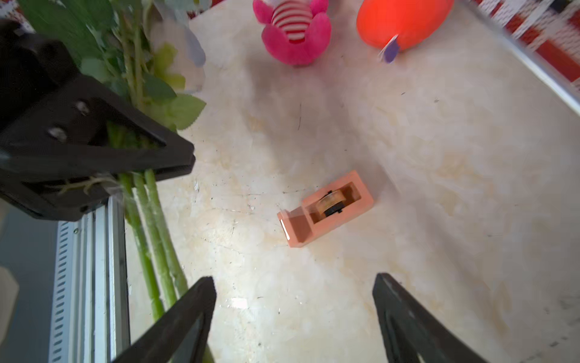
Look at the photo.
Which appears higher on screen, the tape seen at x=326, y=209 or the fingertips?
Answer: the tape seen at x=326, y=209
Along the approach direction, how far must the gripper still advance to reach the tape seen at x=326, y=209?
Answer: 148 mm
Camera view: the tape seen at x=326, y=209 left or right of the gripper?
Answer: right
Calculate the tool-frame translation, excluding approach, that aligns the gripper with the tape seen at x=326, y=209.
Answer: right: 41 mm, down: 57 mm
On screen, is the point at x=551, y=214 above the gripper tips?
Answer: yes
